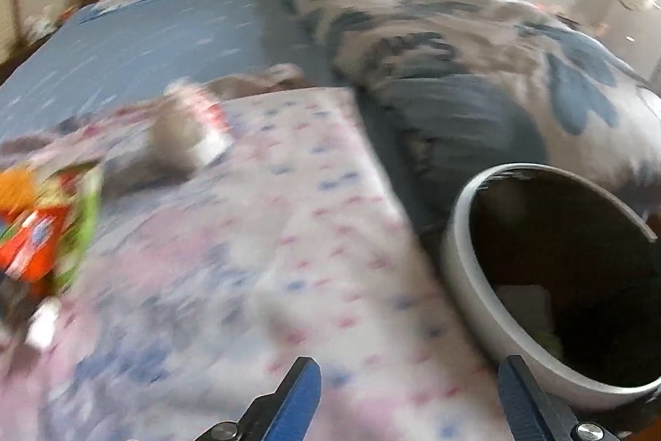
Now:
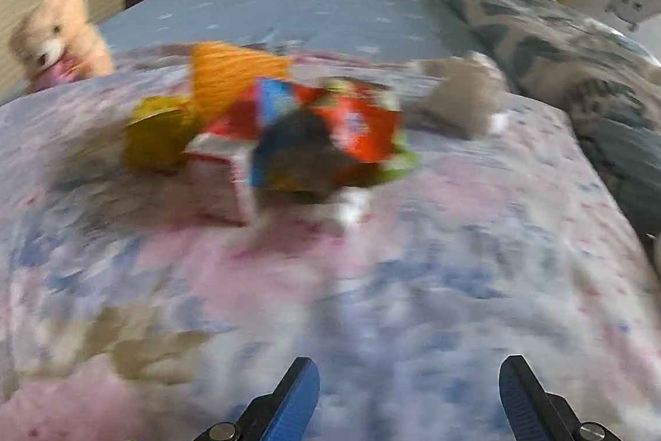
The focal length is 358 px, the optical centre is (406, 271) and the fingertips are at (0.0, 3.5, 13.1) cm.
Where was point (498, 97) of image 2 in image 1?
[190, 126]
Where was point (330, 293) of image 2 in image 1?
[47, 402]
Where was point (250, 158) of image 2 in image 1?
out of view
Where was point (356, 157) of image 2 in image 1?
[27, 279]
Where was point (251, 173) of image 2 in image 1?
out of view
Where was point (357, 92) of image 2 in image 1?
[61, 187]
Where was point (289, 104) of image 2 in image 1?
out of view
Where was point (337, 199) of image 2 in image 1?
[33, 317]
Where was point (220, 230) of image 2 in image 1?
out of view
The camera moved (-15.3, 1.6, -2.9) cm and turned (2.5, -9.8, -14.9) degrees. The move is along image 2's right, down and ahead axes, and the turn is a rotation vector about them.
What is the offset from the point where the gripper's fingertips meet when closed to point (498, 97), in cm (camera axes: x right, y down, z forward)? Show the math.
Match in image 1: (190, 126)
Lens distortion: too large to triangulate
Estimated depth: about 25.1 cm
Right of the camera: about 7.2 cm
Down from the camera: about -13.6 cm
From the fingertips = (right, down, depth) - fingertips = (7.2, -13.6, 25.1) - (0.0, 3.5, 13.1) = (7.2, -17.1, 12.0) cm
Between the fingers? no
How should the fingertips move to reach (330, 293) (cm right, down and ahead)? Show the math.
Match in image 1: (47, 402)
Lens distortion: too large to triangulate
Estimated depth: about 17.0 cm
Right of the camera = (x - centre x) * depth / focal length = (330 - 406) * 17.0 / 358 = -3.6 cm
Down from the camera = (y - centre y) * depth / focal length = (293 - 271) * 17.0 / 358 = 1.0 cm
From the fingertips = (right, down, depth) - fingertips = (-3.6, 1.0, 17.0) - (0.0, 3.5, 13.1) = (-3.6, -2.5, 3.9) cm
Between the fingers? no
